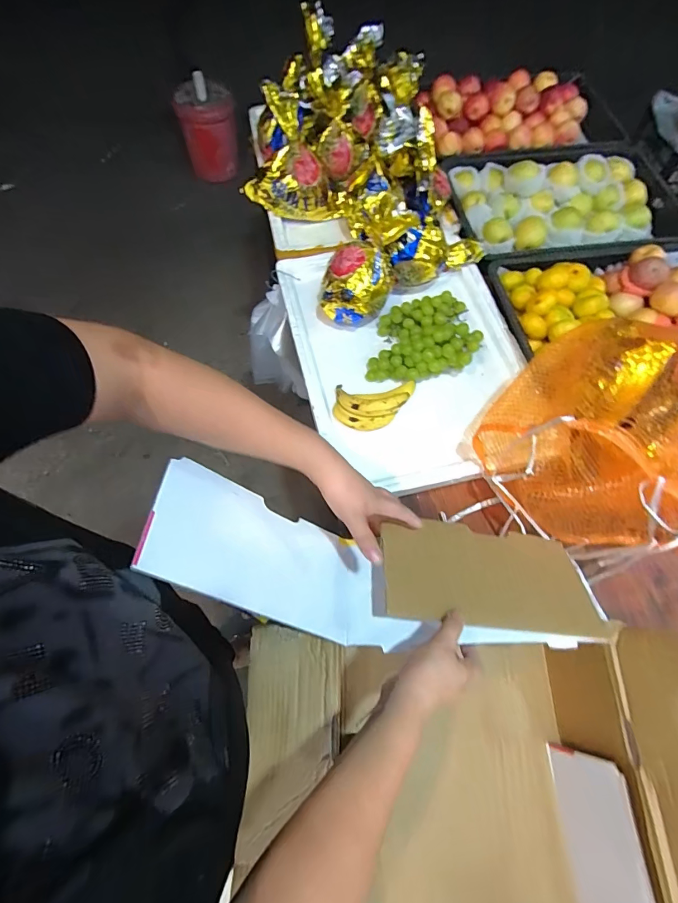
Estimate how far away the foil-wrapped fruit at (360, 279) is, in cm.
84.5
